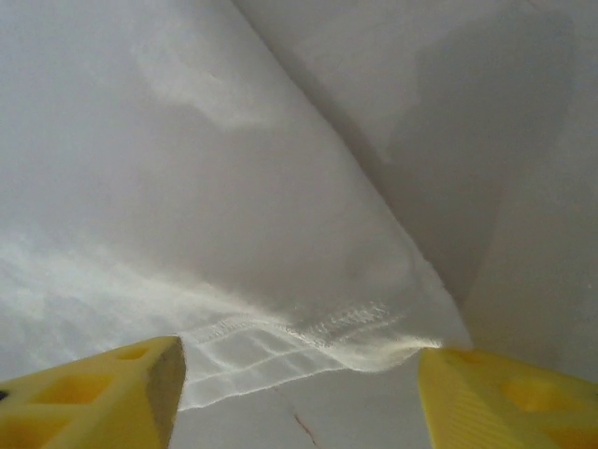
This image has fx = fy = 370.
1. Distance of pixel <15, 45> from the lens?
4.9 in.
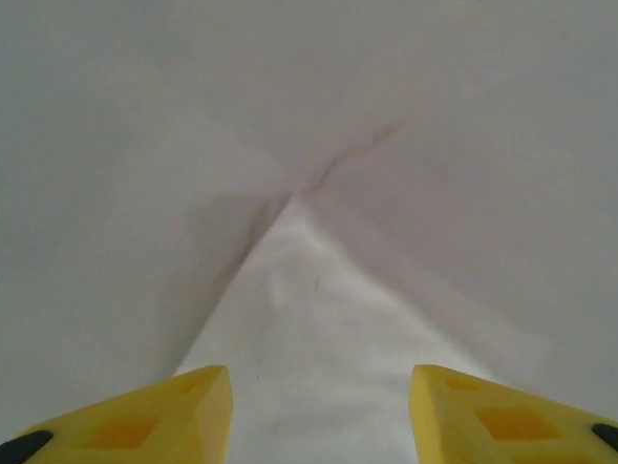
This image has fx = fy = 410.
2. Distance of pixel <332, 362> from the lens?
6.4 in.
